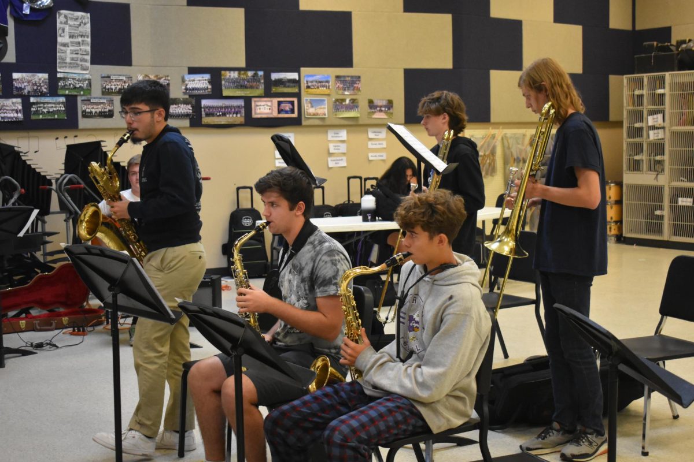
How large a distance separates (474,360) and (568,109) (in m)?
1.36

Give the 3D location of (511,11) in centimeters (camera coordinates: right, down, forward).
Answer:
(216, -289, 991)

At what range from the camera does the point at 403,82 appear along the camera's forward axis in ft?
30.1

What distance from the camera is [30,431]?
3900 mm

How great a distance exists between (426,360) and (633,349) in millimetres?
1667

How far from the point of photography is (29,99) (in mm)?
7477

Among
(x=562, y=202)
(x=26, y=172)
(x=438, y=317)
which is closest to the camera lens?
(x=438, y=317)

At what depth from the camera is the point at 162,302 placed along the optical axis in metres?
2.80

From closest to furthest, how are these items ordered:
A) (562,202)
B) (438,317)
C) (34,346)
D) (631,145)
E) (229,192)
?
(438,317)
(562,202)
(34,346)
(229,192)
(631,145)

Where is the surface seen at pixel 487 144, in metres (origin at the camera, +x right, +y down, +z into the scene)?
(1.82, -1.12, 9.78)

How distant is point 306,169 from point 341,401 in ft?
4.03

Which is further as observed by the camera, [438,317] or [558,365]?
[558,365]

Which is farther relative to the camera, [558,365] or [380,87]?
[380,87]

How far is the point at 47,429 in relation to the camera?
3936 millimetres

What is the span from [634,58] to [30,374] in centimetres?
926

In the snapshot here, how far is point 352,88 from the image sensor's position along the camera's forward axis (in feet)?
29.4

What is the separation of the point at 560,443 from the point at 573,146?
134cm

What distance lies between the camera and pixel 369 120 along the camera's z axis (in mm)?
9070

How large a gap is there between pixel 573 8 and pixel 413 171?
486cm

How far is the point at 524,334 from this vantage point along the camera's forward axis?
223 inches

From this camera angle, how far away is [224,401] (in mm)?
2881

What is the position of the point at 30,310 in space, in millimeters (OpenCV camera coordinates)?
(-2748, 690, 6539)

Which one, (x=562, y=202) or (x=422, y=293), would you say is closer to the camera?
(x=422, y=293)
